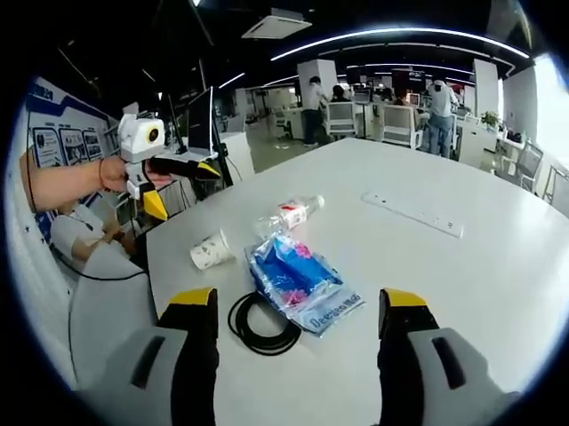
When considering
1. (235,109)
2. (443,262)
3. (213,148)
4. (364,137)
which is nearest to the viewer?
(443,262)

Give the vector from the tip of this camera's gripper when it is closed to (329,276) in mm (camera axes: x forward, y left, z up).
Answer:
(163, -46, -59)

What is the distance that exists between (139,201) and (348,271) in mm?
354

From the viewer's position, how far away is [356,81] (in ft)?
9.111

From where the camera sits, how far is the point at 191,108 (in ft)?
2.182

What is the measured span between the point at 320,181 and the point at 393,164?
32.7cm

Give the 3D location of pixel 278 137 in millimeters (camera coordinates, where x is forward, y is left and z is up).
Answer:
(4756, 414, 1857)

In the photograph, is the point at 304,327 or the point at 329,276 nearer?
the point at 304,327

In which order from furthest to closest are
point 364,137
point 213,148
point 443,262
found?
point 364,137 > point 213,148 > point 443,262

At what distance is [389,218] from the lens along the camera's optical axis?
407mm

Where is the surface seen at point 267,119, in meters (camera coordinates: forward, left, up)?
(5.004, 0.787, 2.541)

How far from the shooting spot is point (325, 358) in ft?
0.610

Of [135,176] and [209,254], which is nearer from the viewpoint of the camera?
[135,176]

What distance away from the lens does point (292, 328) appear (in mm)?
228

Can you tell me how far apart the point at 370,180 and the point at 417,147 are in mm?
2134

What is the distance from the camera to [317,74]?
438.7cm

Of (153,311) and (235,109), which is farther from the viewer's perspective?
(235,109)

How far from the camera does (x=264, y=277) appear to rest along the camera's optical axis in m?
0.274

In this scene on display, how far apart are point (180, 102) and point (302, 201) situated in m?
5.424

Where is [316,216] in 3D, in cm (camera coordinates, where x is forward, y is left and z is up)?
(46.2, -5.4, -2.3)

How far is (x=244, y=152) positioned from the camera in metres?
2.049

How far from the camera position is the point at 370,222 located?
0.410 metres

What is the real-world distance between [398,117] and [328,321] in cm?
243.5

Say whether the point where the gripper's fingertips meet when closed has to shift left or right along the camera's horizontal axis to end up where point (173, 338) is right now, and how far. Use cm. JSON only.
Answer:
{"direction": "left", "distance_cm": 6.0}

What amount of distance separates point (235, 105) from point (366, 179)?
548.2 centimetres

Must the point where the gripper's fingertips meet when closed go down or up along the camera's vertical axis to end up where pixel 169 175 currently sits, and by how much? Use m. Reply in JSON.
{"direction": "up", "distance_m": 0.112}

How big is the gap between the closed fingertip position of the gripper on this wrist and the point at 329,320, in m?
0.121
